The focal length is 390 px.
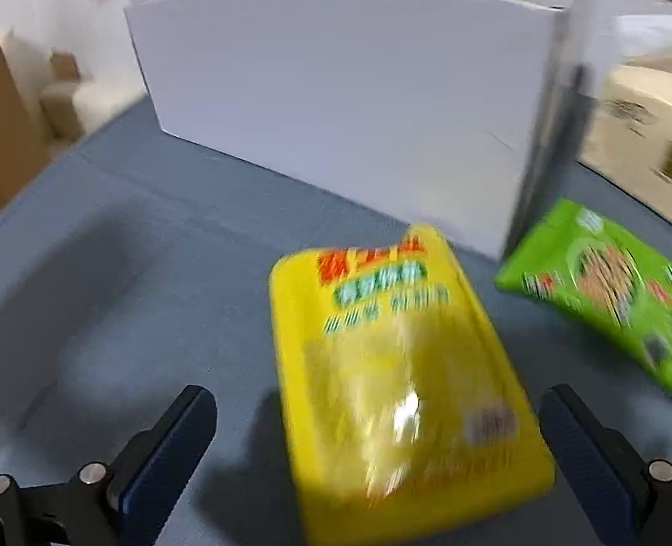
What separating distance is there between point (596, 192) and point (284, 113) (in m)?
0.192

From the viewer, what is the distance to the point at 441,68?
12.2cm

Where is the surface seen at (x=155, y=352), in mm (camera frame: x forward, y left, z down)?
(163, 83, 36)

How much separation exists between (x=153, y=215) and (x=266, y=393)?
0.143m

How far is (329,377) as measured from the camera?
0.434 feet

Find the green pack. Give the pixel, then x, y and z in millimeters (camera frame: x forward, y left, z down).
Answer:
(641, 308), at (131, -132, 15)

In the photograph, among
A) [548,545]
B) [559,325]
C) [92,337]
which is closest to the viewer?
[548,545]

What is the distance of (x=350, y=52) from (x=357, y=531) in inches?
6.87

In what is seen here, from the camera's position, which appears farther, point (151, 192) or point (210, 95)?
point (151, 192)

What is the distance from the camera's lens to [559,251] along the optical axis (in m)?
0.155

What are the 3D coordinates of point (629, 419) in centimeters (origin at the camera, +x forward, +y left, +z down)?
(11.8, -11.8, 6.0)

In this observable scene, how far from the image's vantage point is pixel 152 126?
307 millimetres

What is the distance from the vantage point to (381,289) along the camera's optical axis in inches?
5.75

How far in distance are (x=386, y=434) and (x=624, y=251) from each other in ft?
0.468

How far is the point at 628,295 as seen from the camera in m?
0.136

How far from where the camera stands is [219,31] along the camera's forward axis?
17.2 centimetres

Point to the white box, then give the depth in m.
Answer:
(343, 99), 0.161 m

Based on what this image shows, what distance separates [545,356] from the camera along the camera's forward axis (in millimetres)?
142

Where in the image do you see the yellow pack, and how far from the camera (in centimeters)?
(400, 384), 12.5 centimeters

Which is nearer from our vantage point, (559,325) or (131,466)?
(131,466)
